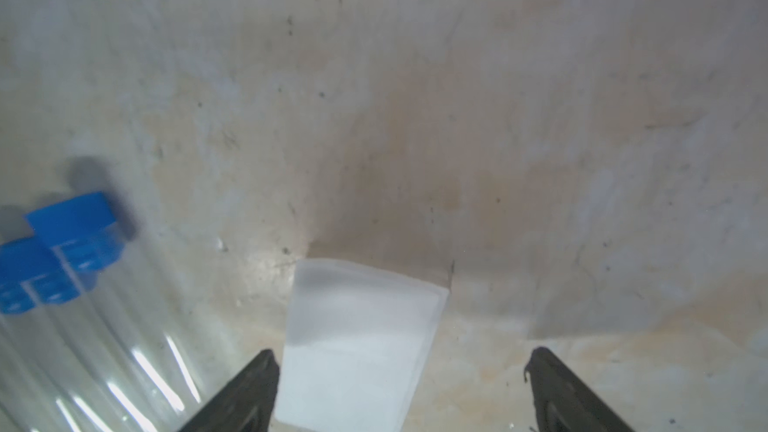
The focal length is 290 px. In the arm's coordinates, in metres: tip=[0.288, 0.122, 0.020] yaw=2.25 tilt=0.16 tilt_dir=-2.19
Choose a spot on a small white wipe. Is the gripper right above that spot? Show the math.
Small white wipe: at (359, 331)
Where the gripper would land: (409, 332)
Gap right in the picture: about -0.018 m
Gap up in the picture: about -0.001 m
Picture right, in the arm's axes = (cos(yaw), sin(yaw)) = (cos(2.25), sin(2.25)) = (-0.628, 0.778)
Picture up, in the arm's axes = (-sin(yaw), cos(yaw)) = (-0.778, -0.628)
Move = gap right * picture right + gap up * picture up = -0.018 * (-0.628, 0.778) + (-0.001) * (-0.778, -0.628) = (0.012, -0.013) m
Target = tip + move = (0.288, 0.122) + (0.012, -0.013) = (0.300, 0.109) m
Distance to move = sqrt(0.012^2 + (-0.013)^2) = 0.018 m
Lined up (within 0.02 m)? 0.018 < 0.02, so yes
